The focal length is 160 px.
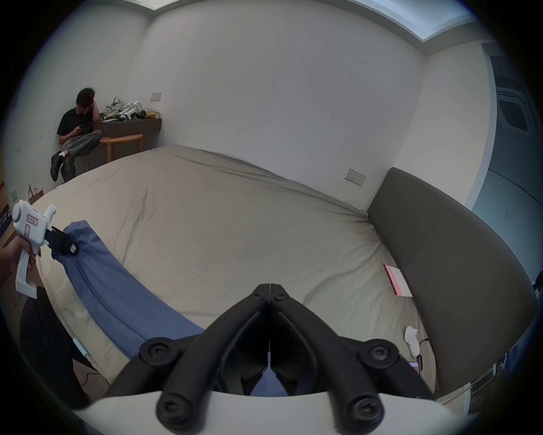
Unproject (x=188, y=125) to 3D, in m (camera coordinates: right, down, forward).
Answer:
(-0.805, -0.893, 1.245)

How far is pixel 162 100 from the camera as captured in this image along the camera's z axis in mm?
1126

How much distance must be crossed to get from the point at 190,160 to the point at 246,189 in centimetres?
54.9

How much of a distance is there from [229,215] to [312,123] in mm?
991

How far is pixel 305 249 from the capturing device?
2.076ft

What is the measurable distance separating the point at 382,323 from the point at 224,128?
1.64 metres

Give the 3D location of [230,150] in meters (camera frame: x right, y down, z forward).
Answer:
(-0.366, -0.600, 1.318)

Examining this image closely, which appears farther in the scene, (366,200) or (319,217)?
(366,200)

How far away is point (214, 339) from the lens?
0.05 meters

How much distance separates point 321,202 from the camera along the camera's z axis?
1.15m

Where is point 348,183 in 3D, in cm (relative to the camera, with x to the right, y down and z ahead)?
(66.6, -29.4, 127.6)

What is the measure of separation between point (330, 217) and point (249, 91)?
1174 millimetres

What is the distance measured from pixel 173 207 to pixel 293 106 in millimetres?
1122

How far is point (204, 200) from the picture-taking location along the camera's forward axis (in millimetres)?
693

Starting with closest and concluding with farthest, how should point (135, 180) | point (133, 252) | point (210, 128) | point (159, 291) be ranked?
1. point (159, 291)
2. point (133, 252)
3. point (135, 180)
4. point (210, 128)

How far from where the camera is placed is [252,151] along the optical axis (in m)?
1.29

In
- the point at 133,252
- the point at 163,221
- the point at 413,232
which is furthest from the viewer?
the point at 413,232

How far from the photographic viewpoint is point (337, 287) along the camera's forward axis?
0.50 metres

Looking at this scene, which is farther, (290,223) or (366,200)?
(366,200)

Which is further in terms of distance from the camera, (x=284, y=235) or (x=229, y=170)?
(x=229, y=170)

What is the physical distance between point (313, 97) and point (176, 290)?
142.0 centimetres

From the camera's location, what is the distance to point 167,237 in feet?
1.47

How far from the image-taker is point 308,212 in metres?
0.93
